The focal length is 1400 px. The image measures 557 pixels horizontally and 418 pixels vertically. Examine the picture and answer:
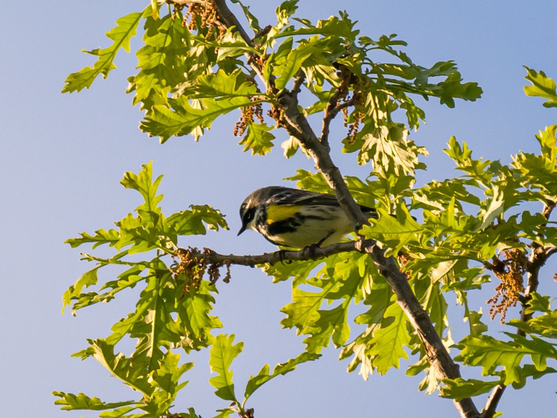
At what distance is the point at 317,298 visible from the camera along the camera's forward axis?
9.72m

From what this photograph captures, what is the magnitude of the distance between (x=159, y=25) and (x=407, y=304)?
340cm

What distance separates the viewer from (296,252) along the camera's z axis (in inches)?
391

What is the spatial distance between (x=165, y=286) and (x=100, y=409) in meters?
1.95

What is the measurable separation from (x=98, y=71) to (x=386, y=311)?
3.07 m

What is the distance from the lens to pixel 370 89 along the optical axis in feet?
30.4

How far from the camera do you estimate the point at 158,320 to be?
31.4ft

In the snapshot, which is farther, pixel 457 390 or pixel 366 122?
pixel 366 122

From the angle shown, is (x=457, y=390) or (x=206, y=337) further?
(x=206, y=337)

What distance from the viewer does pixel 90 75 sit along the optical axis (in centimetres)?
1050

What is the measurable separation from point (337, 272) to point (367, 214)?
9.78 feet

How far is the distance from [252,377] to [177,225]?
255 centimetres

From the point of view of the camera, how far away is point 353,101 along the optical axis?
28.9 ft

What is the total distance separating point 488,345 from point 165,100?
13.4 feet

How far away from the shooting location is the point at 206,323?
9.99 meters

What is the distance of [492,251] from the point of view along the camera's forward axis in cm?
662

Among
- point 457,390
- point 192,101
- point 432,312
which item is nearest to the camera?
point 457,390

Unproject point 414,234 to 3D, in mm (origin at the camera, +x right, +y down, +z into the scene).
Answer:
(658, 123, 6807)

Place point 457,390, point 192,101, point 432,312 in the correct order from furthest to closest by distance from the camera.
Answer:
point 192,101
point 432,312
point 457,390

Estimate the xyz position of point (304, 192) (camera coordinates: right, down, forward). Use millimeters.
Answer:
(257, -157, 13617)

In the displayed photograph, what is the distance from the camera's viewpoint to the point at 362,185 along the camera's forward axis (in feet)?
30.1

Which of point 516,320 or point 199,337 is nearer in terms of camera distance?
point 516,320

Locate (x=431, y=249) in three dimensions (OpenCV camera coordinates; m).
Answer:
(0.77, 0.20, 7.05)
